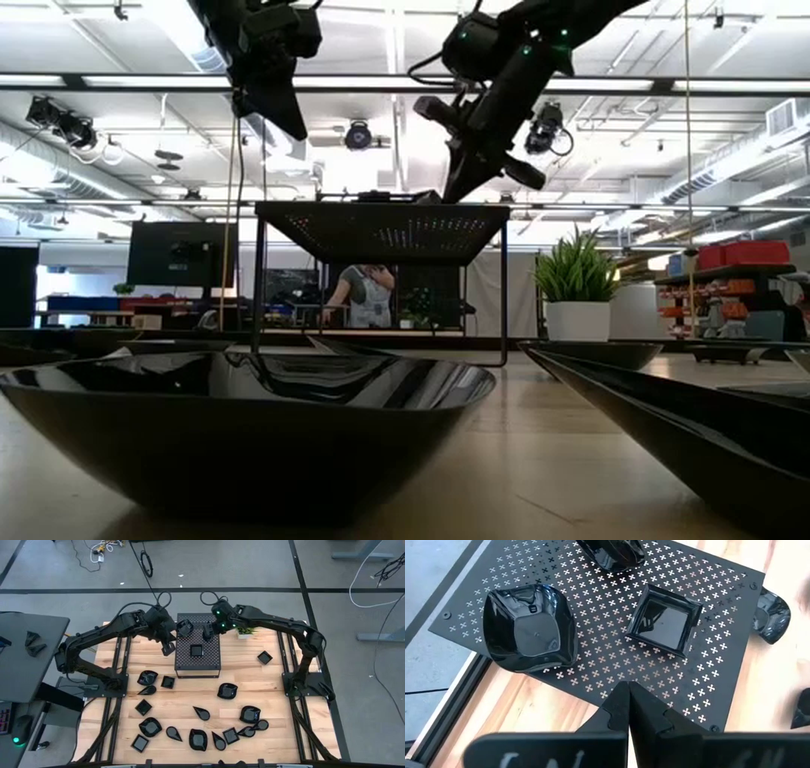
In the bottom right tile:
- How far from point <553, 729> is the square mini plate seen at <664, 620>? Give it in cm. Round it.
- Best guess: 23 centimeters.
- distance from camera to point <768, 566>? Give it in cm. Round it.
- Its depth is about 41 centimeters.
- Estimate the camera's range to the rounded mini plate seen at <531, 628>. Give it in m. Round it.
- Roughly 0.22 meters.
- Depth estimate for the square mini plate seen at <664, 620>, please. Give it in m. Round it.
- It's roughly 0.22 meters from the lens.
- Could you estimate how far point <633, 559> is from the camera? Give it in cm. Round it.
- 23 centimeters or so.
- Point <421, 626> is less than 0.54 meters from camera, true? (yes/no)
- No
